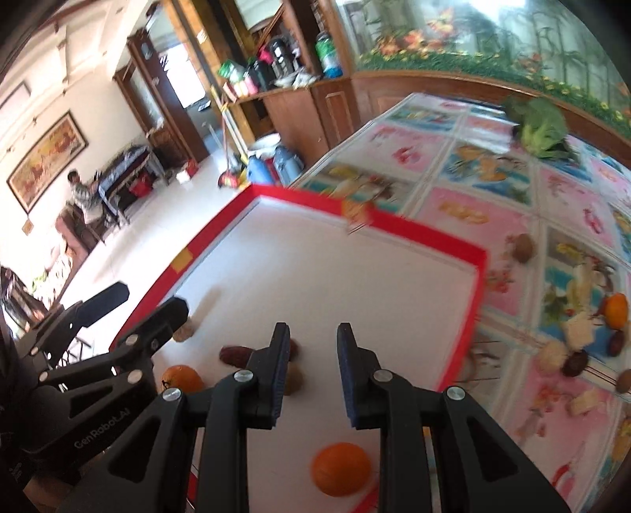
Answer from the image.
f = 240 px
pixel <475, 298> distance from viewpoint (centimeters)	13.6
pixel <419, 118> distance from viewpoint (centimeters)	36.7
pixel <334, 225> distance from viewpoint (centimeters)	23.2
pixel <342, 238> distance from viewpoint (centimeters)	22.0
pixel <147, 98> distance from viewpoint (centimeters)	248.0
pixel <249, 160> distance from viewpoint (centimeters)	151.2
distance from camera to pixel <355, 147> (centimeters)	33.0
